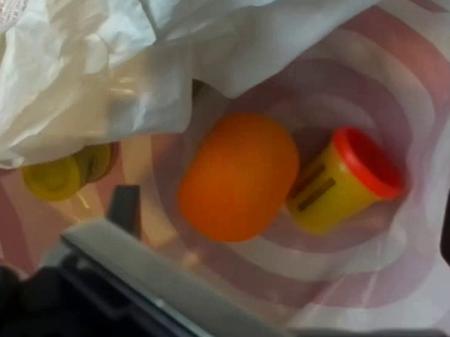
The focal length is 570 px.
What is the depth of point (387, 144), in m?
0.324
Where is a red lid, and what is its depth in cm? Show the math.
Pixel: (370, 165)
Edge pixels: (337, 129), (398, 195)
Size in pixels = √((398 − 337)² + (195 − 129)²) = 90 px
Real size ≈ 4.6 cm
Depth = focal length × real size / size in pixels = 570 × 4.6 / 90 = 29.1 cm
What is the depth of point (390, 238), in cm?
34.0
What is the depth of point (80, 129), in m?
0.288
